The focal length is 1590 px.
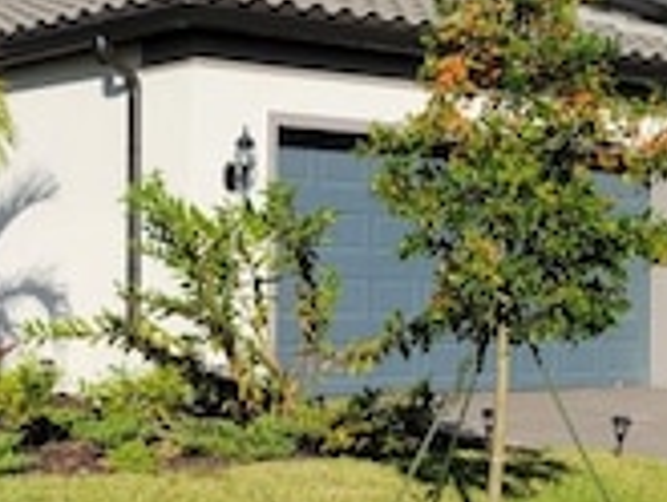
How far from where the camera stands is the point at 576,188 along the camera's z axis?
669 centimetres

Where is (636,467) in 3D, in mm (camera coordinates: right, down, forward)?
(1910, 1384, 10399)

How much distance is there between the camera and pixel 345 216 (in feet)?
43.6

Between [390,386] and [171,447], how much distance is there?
374cm

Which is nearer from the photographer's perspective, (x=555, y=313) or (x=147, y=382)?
(x=555, y=313)

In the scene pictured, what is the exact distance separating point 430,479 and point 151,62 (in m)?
4.52

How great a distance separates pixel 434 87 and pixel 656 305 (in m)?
9.42

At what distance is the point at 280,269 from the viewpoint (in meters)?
11.0

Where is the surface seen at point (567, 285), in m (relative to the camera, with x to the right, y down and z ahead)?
(0.96, 0.14, 6.75)

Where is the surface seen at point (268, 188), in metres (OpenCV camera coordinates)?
(-0.46, -0.43, 11.07)

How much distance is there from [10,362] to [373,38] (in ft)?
13.4

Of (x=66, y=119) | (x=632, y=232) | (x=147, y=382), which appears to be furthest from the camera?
(x=66, y=119)

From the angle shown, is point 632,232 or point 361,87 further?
point 361,87

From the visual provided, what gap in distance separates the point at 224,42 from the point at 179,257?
2.28m

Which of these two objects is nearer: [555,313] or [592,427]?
[555,313]

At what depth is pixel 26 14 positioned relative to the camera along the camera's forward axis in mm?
13876

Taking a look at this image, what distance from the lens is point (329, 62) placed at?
1311 cm

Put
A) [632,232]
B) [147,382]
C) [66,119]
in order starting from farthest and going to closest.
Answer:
[66,119], [147,382], [632,232]

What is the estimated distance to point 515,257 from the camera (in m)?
6.74

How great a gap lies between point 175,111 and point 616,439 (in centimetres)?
406

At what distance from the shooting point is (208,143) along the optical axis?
39.8 ft

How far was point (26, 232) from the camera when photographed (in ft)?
44.1

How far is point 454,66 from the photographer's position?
6.80 metres
